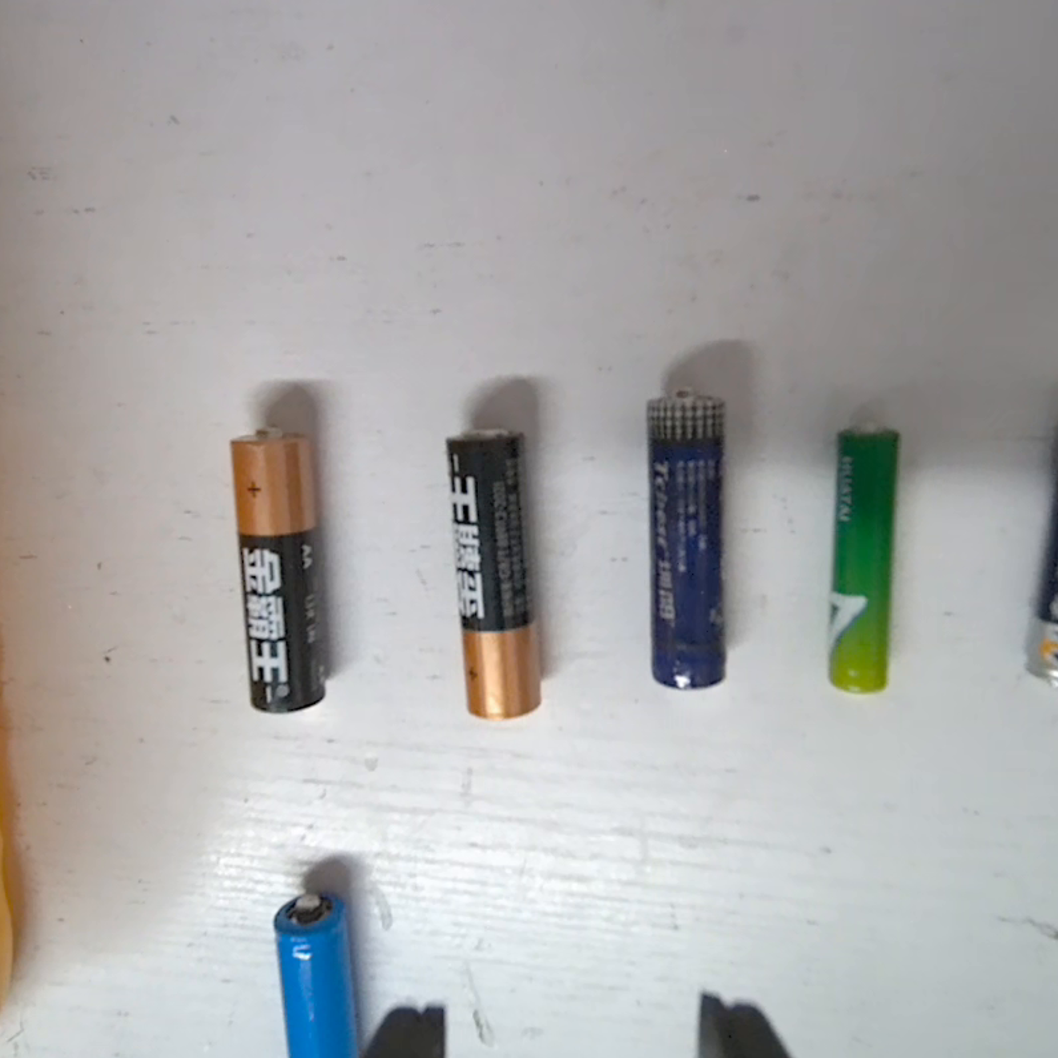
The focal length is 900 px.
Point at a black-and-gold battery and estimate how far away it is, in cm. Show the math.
Location: (483, 457)
Endpoints: (481, 431), (505, 717)
Apparent size = √((505 - 481)² + (717 - 431)²) = 287 px
True size ≈ 4.7 cm
Distance from the camera = focal length × true size / apparent size = 900 × 4.7 / 287 = 14.7 cm
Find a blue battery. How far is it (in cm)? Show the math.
Location: (687, 418)
Endpoints: (686, 391), (686, 688)
Apparent size = 688 - 391 = 297 px
True size ≈ 4.7 cm
Distance from the camera = focal length × true size / apparent size = 900 × 4.7 / 297 = 14.2 cm
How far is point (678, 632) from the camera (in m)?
0.154
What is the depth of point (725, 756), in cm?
16.9
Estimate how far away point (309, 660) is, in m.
0.165
